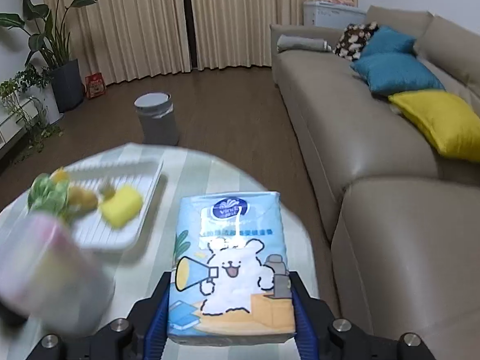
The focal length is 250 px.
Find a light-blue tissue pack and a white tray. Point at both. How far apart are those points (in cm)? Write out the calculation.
Light-blue tissue pack: pixel (229, 287), depth ≈ 10.6 cm
White tray: pixel (91, 232), depth ≈ 36.0 cm
Difference in the image plane ≈ 22.2 cm
Depth difference = 36.0 - 10.6 = 25.4 cm
Total distance = √(difference in the image plane² + depth difference²) = √(22.2² + 25.4²) = 33.7 cm
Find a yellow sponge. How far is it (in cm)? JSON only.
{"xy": [123, 206], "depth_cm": 36.1}
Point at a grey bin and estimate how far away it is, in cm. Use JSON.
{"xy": [155, 109], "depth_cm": 115.3}
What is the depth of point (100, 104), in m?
2.113
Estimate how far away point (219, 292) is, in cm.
10.5
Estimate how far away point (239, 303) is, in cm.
10.1
